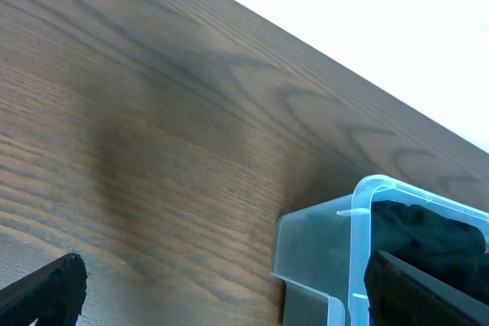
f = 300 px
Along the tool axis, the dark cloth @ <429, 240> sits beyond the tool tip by 12.5 centimetres.
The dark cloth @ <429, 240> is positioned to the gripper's right.
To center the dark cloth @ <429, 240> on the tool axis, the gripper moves 18.0 centimetres right and 9.6 centimetres down.
